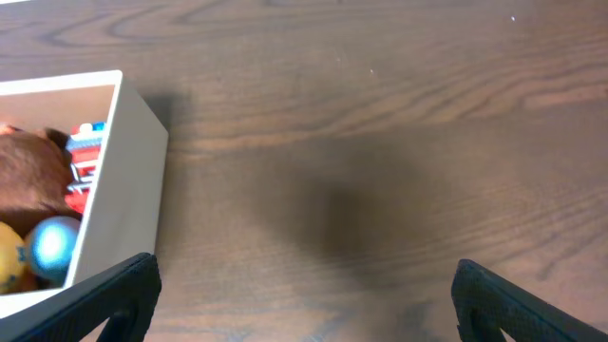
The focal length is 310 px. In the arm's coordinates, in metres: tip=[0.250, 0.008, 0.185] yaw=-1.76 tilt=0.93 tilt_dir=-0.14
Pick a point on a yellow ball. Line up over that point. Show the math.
Yellow ball: pixel (17, 256)
Going straight down, the gripper lands at: (317, 318)
Gap right in the picture: about -0.226 m
Gap up in the picture: about 0.037 m
Picture right, in the arm's axes = (cos(yaw), sin(yaw)) = (cos(-1.76), sin(-1.76)) = (-0.188, -0.982)
Picture up, in the arm's axes = (-sin(yaw), cos(yaw)) = (0.982, -0.188)
Move = gap right * picture right + gap up * picture up = -0.226 * (-0.188, -0.982) + 0.037 * (0.982, -0.188) = (0.079, 0.215) m
New position = tip + move = (0.250, 0.008) + (0.079, 0.215) = (0.329, 0.223) m
Length of the move = sqrt(0.079^2 + 0.215^2) = 0.229 m
Lined up already (within 0.02 m)? 0.229 >= 0.02, so no
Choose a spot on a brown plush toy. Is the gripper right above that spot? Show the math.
Brown plush toy: pixel (36, 179)
Going straight down, the gripper lands at: (317, 318)
Gap right in the picture: about -0.240 m
Gap up in the picture: about 0.104 m
Picture right, in the arm's axes = (cos(yaw), sin(yaw)) = (cos(-1.76), sin(-1.76)) = (-0.188, -0.982)
Picture up, in the arm's axes = (-sin(yaw), cos(yaw)) = (0.982, -0.188)
Move = gap right * picture right + gap up * picture up = -0.240 * (-0.188, -0.982) + 0.104 * (0.982, -0.188) = (0.147, 0.216) m
New position = tip + move = (0.250, 0.008) + (0.147, 0.216) = (0.397, 0.224) m
Length of the move = sqrt(0.147^2 + 0.216^2) = 0.261 m
Lined up (within 0.02 m)? 0.261 >= 0.02, so no
